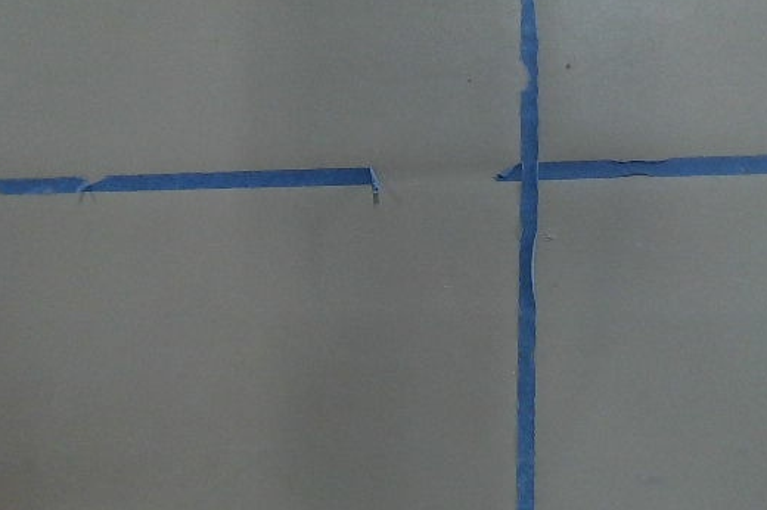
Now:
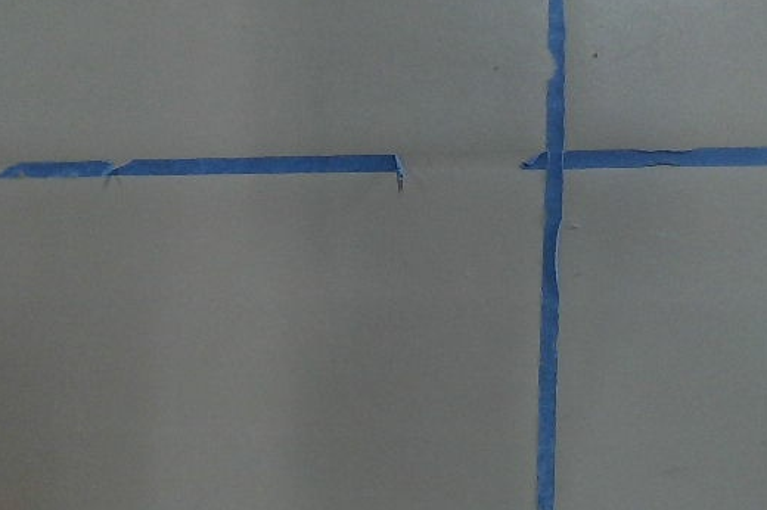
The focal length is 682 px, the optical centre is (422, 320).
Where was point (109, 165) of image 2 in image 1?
[84, 181]
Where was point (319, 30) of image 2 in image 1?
[292, 43]
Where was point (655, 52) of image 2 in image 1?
[628, 62]
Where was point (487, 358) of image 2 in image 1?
[465, 371]
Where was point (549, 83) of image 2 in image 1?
[522, 94]
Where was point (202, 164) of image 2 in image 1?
[177, 179]
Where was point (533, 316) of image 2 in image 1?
[510, 328]
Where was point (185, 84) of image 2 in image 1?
[158, 99]
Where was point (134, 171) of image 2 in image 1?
[109, 187]
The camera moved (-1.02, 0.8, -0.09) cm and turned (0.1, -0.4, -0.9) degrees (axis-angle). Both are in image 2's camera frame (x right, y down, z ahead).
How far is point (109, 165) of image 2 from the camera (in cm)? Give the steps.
In image 1: (84, 181)
Lens distortion: small
Without the rotation = (84, 181) rotated by (-0.1, 0.4, 0.9) degrees = (92, 177)
Shift in x = 92 − 109 = -17 px
Pixels from centre = 92 − 422 = -330 px
Depth = (focal length × move right − pixels from centre × move ahead) ÷ shift = (682 × (-1.02) − (-330) × (-0.09)) ÷ (-17) = (-695.64 − 29.7) ÷ (-17) = -725.34 ÷ (-17) = 42.7 cm
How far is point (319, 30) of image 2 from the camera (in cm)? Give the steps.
In image 1: (292, 43)
Lens distortion: small
Without the rotation = (292, 43) rotated by (-0.1, 0.4, 0.9) degrees = (301, 43)
Shift in x = 301 − 319 = -18 px
Pixels from centre = 301 − 422 = -121 px
Depth = (focal length × move right − pixels from centre × move ahead) ÷ shift = (682 × (-1.02) − (-121) × (-0.09)) ÷ (-18) = (-695.64 − 10.89) ÷ (-18) = -706.53 ÷ (-18) = 39.3 cm
